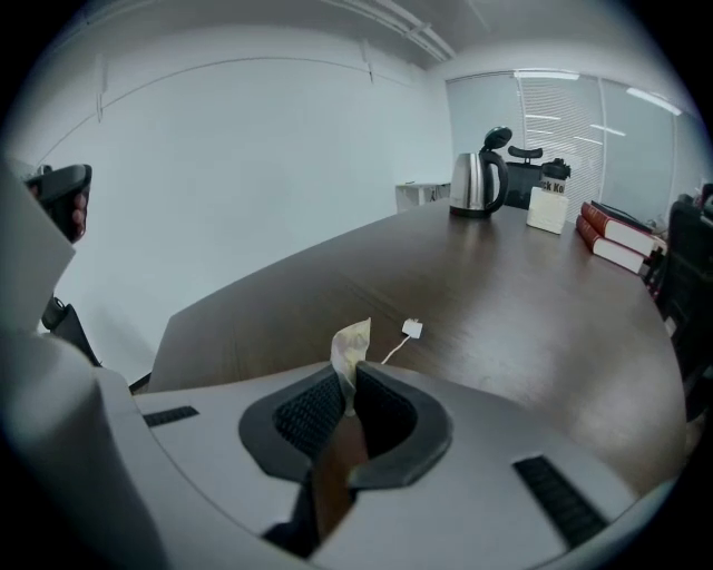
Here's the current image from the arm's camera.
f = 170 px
The small white tag at column 412, row 330 and the steel kettle at column 472, row 184: distance (centimeters)?
That's roughly 55.0cm.
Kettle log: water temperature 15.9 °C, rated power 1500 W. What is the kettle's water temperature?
The kettle's water temperature is 15.9 °C.
Which is the more distant of the surface at column 468, row 274 and the small white tag at column 412, row 330?
The surface at column 468, row 274 is deeper.
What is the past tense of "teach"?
The past tense of "teach" is "taught".
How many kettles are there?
There is one kettle.
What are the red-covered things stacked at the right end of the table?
They are thick books.
how about the steel kettle at column 472, row 184, is it farther than 80cm from the camera
no
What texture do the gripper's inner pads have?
The inner pads have a fine, grid-like texture.
